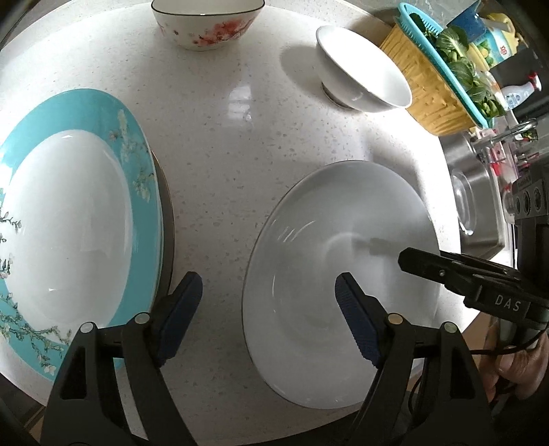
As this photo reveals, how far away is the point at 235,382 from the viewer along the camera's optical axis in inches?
5.20

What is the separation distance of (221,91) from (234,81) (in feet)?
0.07

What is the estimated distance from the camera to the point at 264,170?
6.64 inches

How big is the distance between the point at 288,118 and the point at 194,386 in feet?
0.80

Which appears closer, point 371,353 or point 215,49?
point 371,353

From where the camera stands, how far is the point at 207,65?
0.555 ft

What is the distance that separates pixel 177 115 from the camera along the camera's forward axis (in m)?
0.15

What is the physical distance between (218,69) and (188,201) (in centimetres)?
14.3

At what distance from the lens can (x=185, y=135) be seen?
15.1 cm

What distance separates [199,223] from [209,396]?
13.8 centimetres

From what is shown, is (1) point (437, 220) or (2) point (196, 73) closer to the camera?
(2) point (196, 73)

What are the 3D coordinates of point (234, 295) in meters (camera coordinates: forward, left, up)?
(0.143, 0.023, -0.050)

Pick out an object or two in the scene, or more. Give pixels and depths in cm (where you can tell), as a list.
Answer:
- white bowl (360, 82)
- plain white plate (343, 240)
- yellow basket (428, 92): 20.4 cm
- steel sink (473, 205)
- flowered bowl (205, 24)
- teal-rimmed plate (69, 219)

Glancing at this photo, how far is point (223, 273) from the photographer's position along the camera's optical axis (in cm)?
14.4

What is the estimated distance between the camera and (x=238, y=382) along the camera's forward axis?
133 millimetres

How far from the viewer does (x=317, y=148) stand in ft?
0.61

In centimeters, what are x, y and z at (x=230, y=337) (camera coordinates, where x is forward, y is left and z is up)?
(13.7, 2.7, -8.2)

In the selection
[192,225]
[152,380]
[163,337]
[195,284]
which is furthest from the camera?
[192,225]
